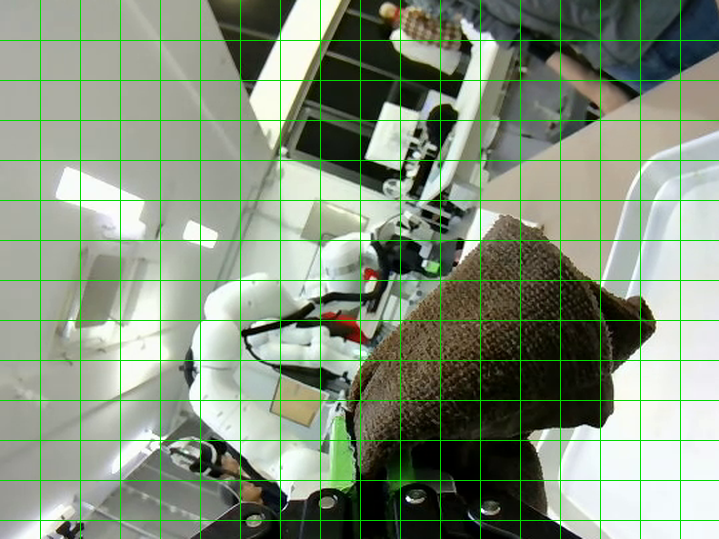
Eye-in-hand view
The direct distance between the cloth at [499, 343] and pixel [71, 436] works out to 3.86 m.
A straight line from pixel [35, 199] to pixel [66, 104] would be 0.49 m long.
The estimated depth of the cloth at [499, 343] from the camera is 0.10 m.
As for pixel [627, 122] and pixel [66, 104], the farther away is pixel [66, 104].
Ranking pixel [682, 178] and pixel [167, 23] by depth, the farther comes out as pixel [167, 23].
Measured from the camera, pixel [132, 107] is 2.61 m away.
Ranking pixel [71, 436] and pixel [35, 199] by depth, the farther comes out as pixel [71, 436].
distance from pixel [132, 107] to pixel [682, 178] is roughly 2.91 m
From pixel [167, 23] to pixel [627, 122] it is 2.80 m.
